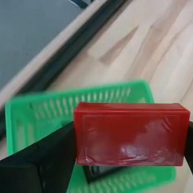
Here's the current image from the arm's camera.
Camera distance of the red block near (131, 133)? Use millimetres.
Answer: From the viewpoint of this photo, the red block near (131, 133) is 90 millimetres away.
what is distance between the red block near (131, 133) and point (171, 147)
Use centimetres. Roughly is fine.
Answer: The direct distance between the red block near (131, 133) and point (171, 147) works out to 2 centimetres.
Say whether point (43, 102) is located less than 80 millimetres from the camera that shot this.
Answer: No.
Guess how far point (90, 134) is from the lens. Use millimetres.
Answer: From where the picture was taken, point (90, 134) is about 93 millimetres away.
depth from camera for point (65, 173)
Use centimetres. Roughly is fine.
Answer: The range from the camera to point (65, 173) is 8 centimetres.
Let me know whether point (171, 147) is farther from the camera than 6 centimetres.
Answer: Yes.
